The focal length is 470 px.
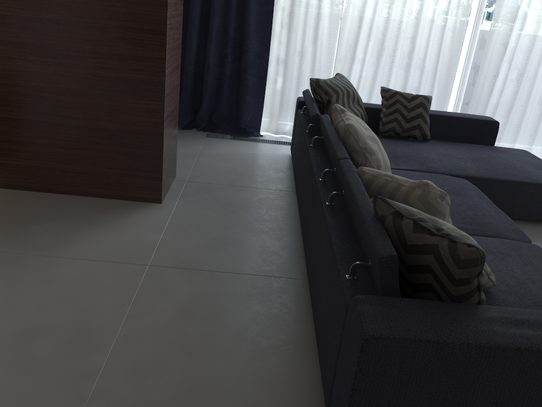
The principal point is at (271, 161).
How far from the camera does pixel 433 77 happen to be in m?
4.23

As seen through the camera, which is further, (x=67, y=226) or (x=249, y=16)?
(x=249, y=16)

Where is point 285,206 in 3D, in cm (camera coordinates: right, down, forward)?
(9, 29, 296)

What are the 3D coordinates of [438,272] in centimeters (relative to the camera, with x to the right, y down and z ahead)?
(47, 31, 132)

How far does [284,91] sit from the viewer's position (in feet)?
14.1

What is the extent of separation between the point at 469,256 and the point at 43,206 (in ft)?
7.49

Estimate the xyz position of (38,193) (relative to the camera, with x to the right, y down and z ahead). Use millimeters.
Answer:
(-1377, 189, 2768)

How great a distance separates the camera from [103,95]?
2593mm

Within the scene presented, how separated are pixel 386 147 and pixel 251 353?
1.94 m

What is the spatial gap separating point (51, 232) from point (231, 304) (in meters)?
1.05

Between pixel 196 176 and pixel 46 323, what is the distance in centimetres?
164

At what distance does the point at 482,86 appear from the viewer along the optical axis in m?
4.27

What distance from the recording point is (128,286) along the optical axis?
202 centimetres

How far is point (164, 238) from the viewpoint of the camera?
2.44 m

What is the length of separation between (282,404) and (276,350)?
0.80ft

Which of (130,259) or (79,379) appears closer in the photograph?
(79,379)

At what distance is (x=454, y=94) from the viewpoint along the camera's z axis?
443 centimetres

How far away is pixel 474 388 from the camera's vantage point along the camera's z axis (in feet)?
3.89

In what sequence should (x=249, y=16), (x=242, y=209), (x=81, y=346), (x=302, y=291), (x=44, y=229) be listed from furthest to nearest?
(x=249, y=16), (x=242, y=209), (x=44, y=229), (x=302, y=291), (x=81, y=346)

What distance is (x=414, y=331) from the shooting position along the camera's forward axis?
1.16m

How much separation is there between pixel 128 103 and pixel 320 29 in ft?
6.96

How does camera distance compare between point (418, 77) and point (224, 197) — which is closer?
point (224, 197)

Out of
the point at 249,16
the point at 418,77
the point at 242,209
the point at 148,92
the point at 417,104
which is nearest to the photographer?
the point at 148,92
